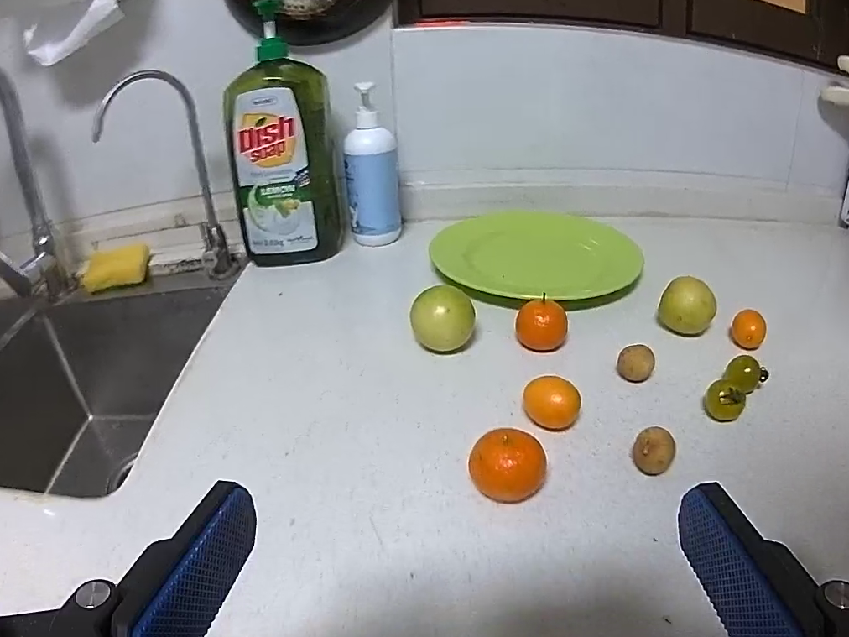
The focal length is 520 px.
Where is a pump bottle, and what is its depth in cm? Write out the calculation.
Pixel: (373, 185)
Edges: (344, 166), (398, 162)
Size in pixels = √((398 - 344)² + (166 - 162)²) = 54 px
True size ≈ 5.9 cm
Distance = focal length · true size / size in pixels = 520 · 5.9 / 54 = 56.8 cm
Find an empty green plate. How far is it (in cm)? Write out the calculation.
Pixel: (537, 258)
Edges: (428, 250), (644, 263)
Size in pixels = √((644 - 428)² + (263 - 250)²) = 216 px
True size ≈ 22.0 cm
Distance = focal length · true size / size in pixels = 520 · 22.0 / 216 = 53.0 cm
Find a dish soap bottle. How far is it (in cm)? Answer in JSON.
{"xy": [281, 164], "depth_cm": 48.1}
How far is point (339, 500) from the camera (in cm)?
27.8
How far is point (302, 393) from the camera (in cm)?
36.0
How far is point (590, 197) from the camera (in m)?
0.650
